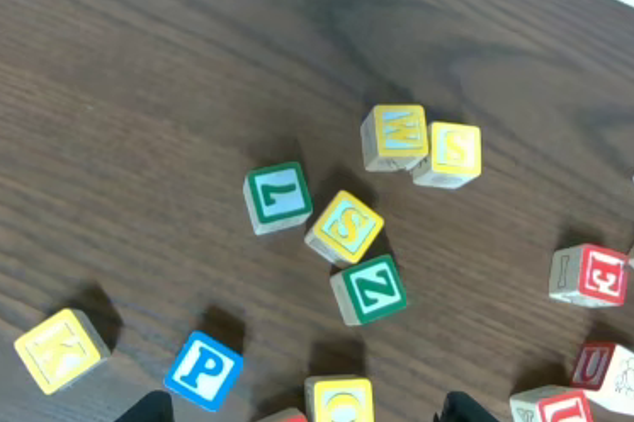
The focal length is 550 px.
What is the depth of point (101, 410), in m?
0.29
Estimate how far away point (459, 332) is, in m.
0.33
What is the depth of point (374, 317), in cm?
29.1
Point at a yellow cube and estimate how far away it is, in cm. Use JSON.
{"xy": [344, 230], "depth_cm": 29.7}
